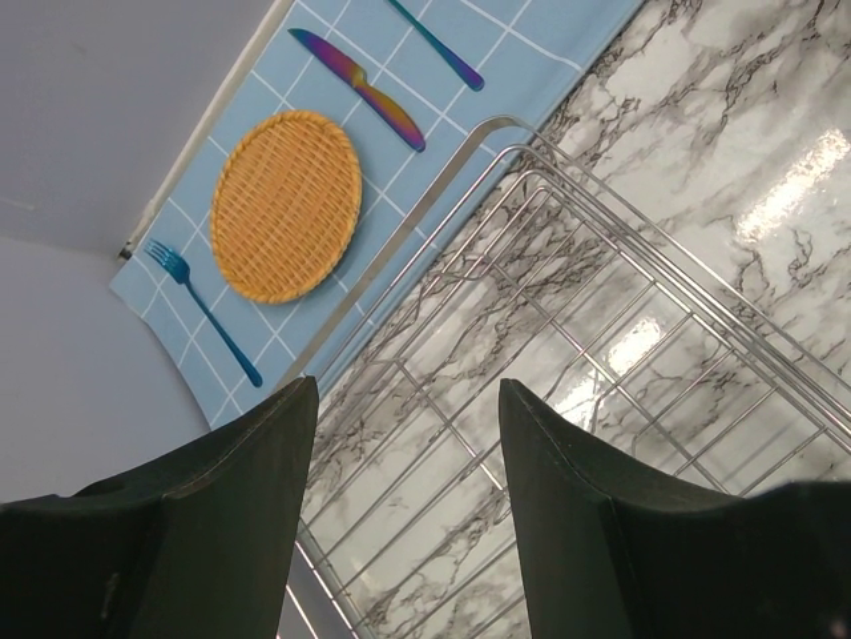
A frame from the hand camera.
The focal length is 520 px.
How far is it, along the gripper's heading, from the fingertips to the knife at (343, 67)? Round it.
The knife at (343, 67): 16 in.
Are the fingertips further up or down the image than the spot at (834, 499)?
The fingertips are further up in the image.
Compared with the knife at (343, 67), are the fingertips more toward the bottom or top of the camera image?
The fingertips are nearer the bottom of the camera image than the knife at (343, 67).
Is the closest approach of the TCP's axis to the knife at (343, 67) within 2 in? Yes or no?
No
